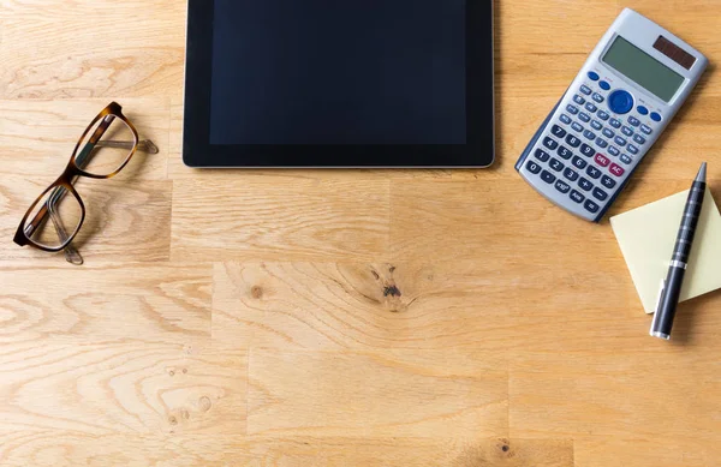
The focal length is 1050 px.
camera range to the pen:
78.9cm
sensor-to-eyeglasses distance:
83.7cm
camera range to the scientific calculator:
81.2cm
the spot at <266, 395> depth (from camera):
81.3cm
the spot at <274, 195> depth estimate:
83.2cm
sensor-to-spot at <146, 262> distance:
83.0cm
